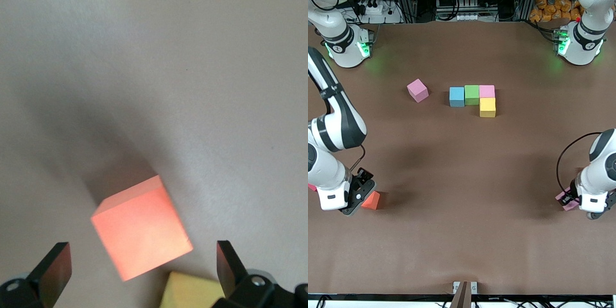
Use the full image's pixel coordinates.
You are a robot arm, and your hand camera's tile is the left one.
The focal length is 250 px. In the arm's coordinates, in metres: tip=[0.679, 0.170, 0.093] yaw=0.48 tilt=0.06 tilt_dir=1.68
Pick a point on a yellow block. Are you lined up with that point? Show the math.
Yellow block: at (193, 290)
Spot straight below the gripper: (145, 226)
Gap right in the picture ≈ 0.044 m
Gap up in the picture ≈ -0.078 m
Picture right, in the arm's axes = (cos(yaw), sin(yaw)) = (cos(0.48), sin(0.48)) = (0.887, 0.462)
Picture up, in the arm's axes = (-sin(yaw), cos(yaw)) = (-0.462, 0.887)
Move = gap right × picture right + gap up × picture up = 0.044 × (0.887, 0.462) + (-0.078) × (-0.462, 0.887) = (0.075, -0.049) m
Goal = tip + move = (0.679, 0.170) + (0.075, -0.049) = (0.754, 0.121) m
Length of the move = √(0.075² + (-0.049)²) = 0.090 m
Lined up (within 0.02 m)? 0.090 ≥ 0.02, so no
